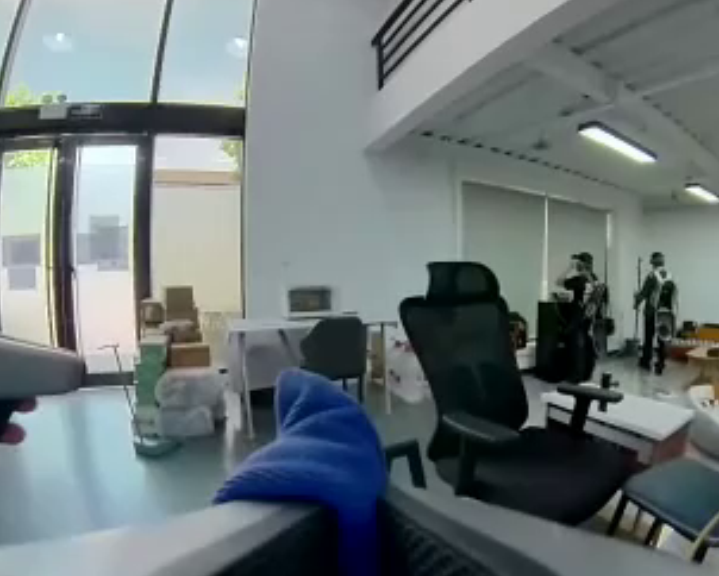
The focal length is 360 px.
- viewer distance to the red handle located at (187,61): not in the image
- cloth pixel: (322,496)
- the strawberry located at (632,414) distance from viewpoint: no strawberry in this image
